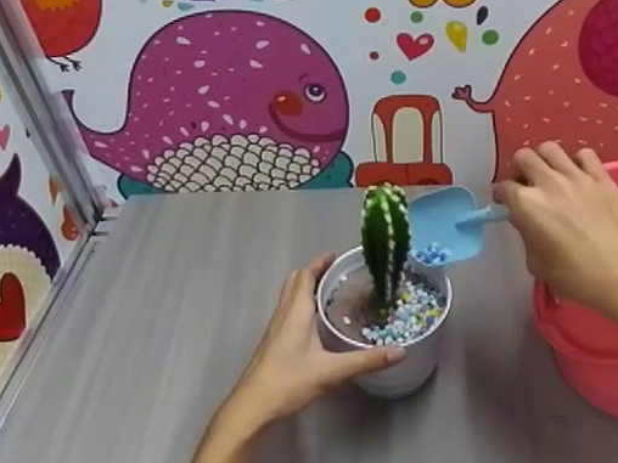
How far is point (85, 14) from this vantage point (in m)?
0.772

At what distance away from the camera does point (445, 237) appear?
2.040 ft

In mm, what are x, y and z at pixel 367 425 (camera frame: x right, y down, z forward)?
(61, 191, 658)

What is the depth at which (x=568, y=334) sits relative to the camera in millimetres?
577

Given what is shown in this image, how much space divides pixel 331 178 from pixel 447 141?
175mm

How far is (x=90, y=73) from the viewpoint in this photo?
833 mm

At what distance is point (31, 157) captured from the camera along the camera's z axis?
2.884 ft

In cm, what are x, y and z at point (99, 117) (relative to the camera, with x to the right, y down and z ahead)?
(-28.4, -15.7, 88.3)

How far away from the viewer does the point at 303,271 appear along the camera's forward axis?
60.7 centimetres

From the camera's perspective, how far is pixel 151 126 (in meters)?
0.882

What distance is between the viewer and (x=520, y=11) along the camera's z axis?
69.2cm

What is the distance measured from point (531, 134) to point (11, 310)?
70.2 centimetres

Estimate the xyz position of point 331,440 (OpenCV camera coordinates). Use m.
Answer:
(0.024, 0.201, 0.651)

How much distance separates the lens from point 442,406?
65.7 centimetres

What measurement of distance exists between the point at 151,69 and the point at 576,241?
583 millimetres
